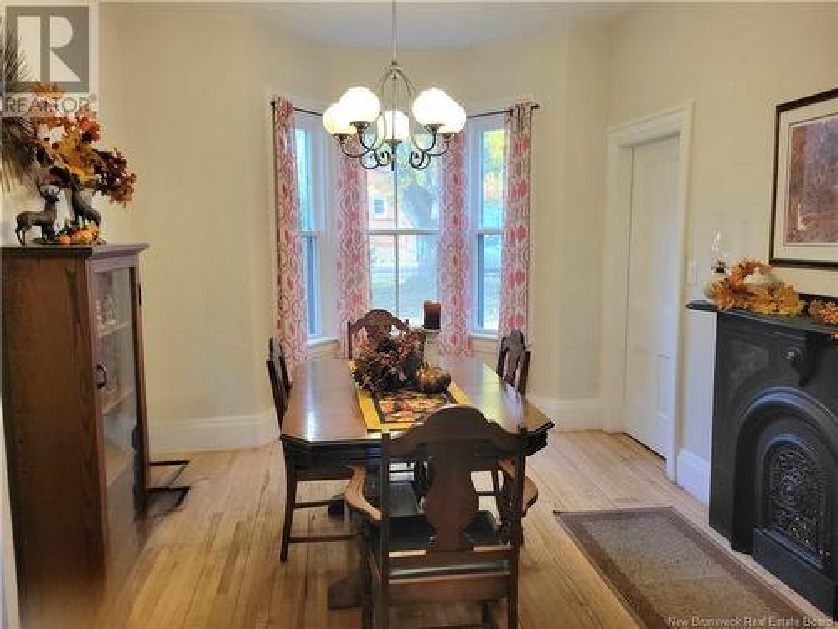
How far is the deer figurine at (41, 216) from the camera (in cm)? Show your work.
Endpoints: (47, 187), (47, 241)
Actual span ≈ 22.3 cm
Apparent span = 241 - 187 = 54 px
Focal length ≈ 630 px
Distance = focal length * actual span / apparent span = 630 * 22.3 / 54 = 260.2 cm
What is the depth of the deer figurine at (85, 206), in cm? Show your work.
Endpoints: (79, 186), (96, 227)
Actual span ≈ 19.7 cm
Apparent span = sqrt((96 - 79)^2 + (227 - 186)^2) = 44 px
Distance = focal length * actual span / apparent span = 630 * 19.7 / 44 = 282.1 cm
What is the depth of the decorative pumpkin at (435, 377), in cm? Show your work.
Endpoints: (415, 379), (451, 379)
Actual span ≈ 15.5 cm
Apparent span = 451 - 415 = 36 px
Distance = focal length * actual span / apparent span = 630 * 15.5 / 36 = 271.2 cm
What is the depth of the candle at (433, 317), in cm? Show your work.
Endpoints: (432, 300), (432, 330)
Actual span ≈ 13.5 cm
Apparent span = 330 - 300 = 30 px
Distance = focal length * actual span / apparent span = 630 * 13.5 / 30 = 283.5 cm
